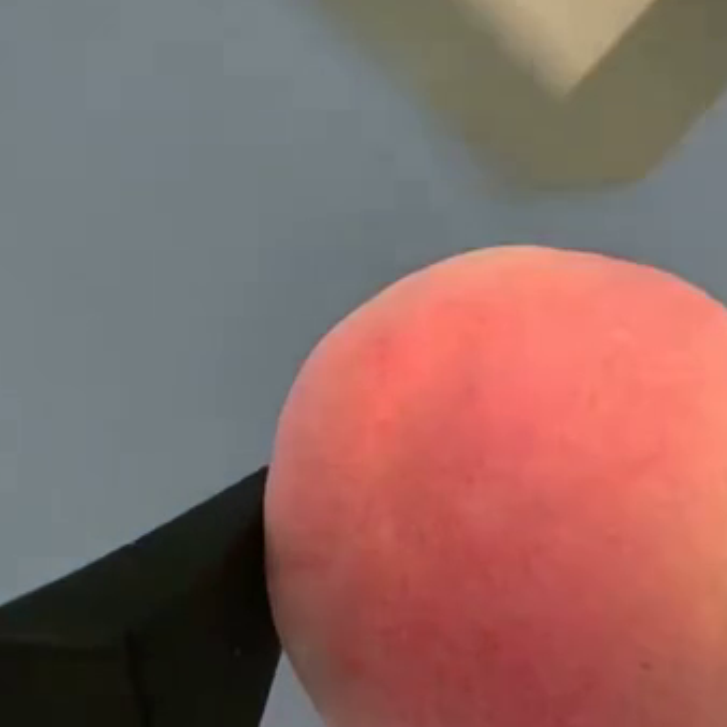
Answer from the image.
What's the spacing between the jaw tips and the peach @ [553, 510] (mm)? Reply in plain English. The peach @ [553, 510] is located 39 mm from the end effector's fingertips.
